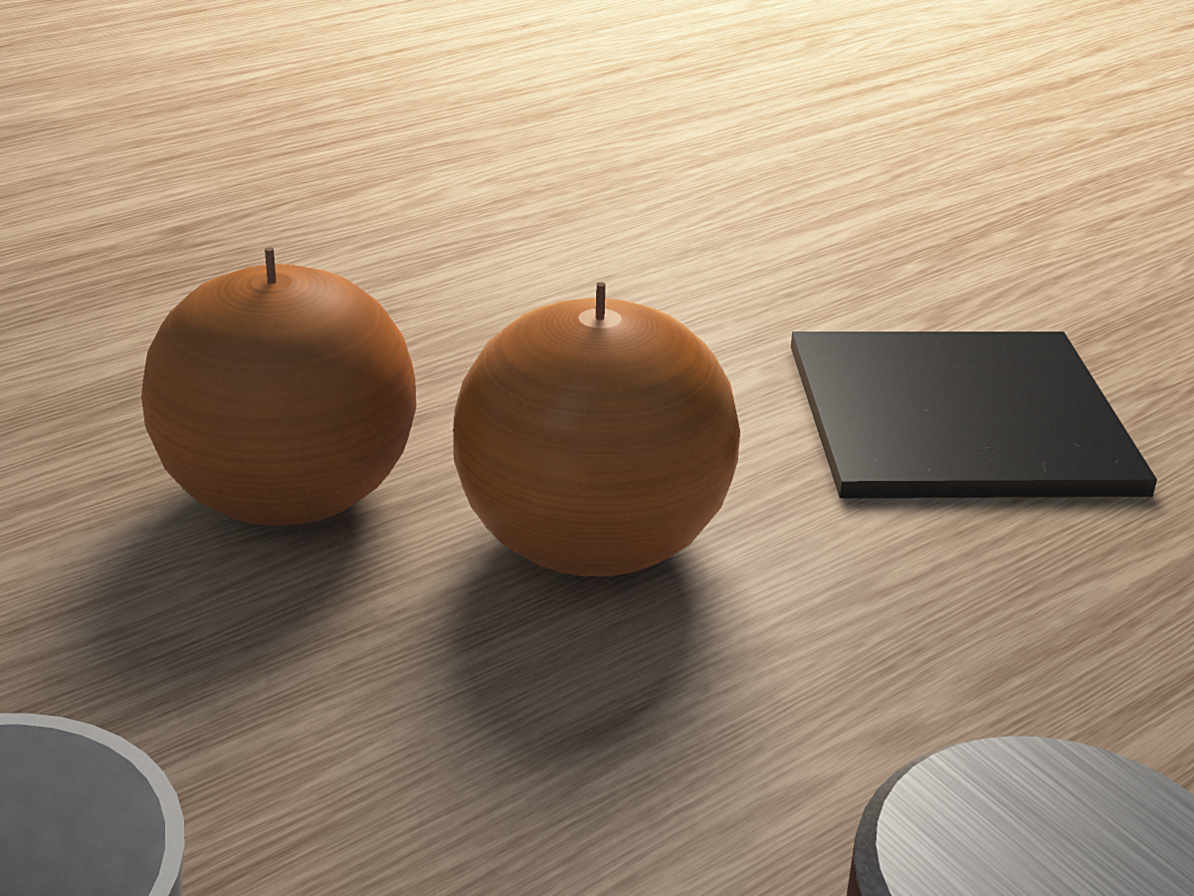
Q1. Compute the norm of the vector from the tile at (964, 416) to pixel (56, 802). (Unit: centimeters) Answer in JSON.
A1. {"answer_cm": 34.1}

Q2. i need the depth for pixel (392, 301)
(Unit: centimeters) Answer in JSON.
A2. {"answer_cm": 62.5}

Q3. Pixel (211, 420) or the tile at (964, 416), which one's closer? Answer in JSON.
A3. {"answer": "pixel (211, 420)"}

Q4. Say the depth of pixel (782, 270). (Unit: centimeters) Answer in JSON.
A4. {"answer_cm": 65.7}

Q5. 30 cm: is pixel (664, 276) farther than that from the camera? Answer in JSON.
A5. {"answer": true}

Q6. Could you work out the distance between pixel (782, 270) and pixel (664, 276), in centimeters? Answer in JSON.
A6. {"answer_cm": 4.8}

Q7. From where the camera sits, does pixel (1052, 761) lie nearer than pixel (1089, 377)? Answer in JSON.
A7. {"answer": true}

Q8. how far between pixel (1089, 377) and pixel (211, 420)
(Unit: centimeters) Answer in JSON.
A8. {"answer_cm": 30.1}

